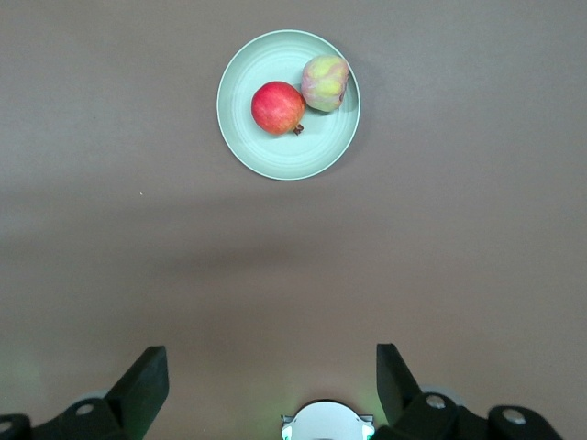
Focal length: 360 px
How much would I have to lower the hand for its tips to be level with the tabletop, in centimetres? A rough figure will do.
Roughly 46 cm.
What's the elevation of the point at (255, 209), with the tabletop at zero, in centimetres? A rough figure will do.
Roughly 0 cm.
